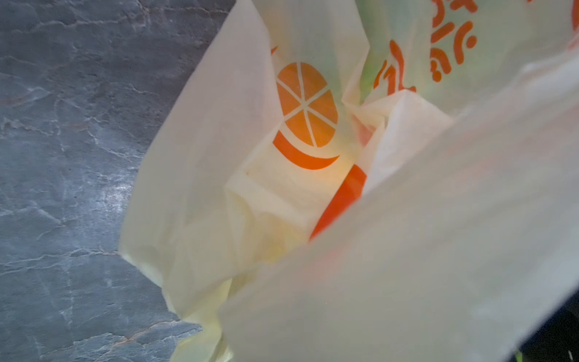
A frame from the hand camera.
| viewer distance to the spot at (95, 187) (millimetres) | 130 |
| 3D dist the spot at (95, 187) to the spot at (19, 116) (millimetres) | 39 |
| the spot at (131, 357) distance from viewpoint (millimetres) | 182 |
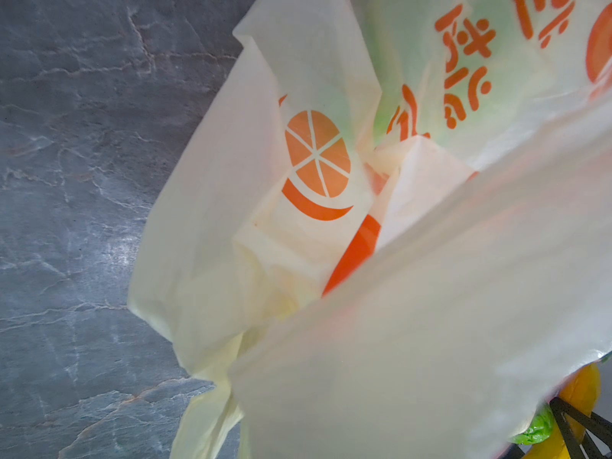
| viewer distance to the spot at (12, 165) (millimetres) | 111 |
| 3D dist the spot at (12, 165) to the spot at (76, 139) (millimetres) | 25 |
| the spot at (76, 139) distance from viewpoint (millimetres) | 114 |
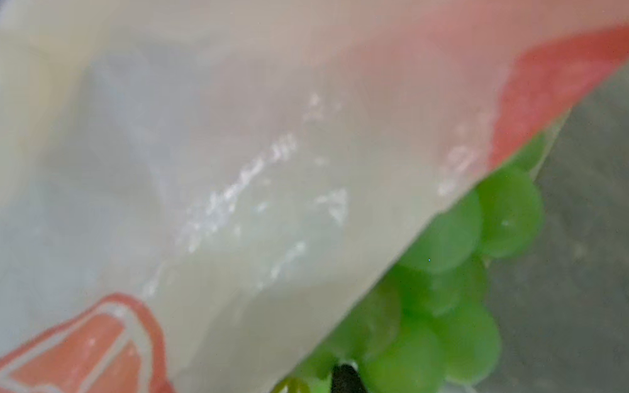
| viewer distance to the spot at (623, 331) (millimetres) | 118 |
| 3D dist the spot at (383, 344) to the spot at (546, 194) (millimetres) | 64 |
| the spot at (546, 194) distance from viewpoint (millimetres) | 123 |
